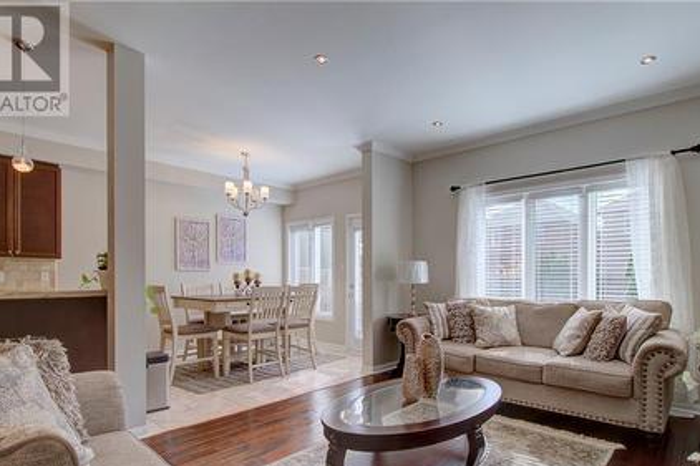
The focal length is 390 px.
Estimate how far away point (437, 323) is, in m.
3.991
